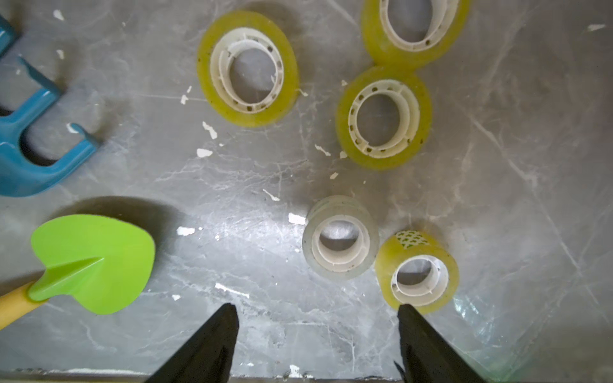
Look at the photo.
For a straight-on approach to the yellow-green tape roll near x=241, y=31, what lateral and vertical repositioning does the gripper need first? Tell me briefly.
It needs 3.5 cm left and 10.6 cm up.
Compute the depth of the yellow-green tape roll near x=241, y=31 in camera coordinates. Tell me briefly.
I'd estimate 10.2 cm.
